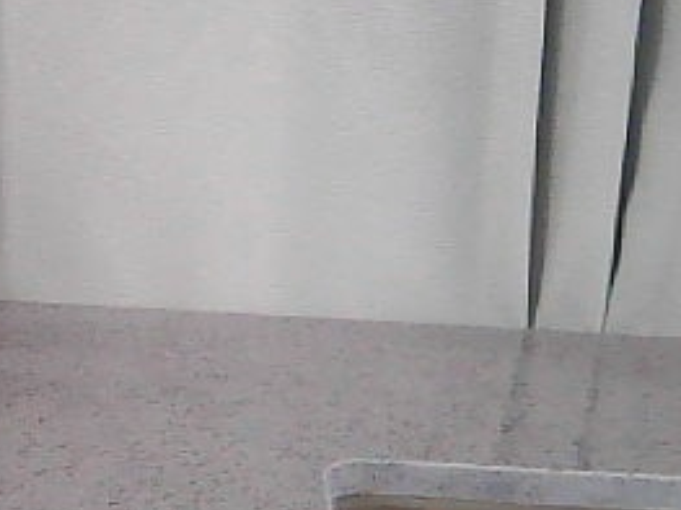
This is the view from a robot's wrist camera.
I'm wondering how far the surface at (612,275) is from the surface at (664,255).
2.7 cm
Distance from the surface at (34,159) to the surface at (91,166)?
2.9 cm
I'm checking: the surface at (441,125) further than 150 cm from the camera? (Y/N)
N
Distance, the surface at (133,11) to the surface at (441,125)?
16.3 cm
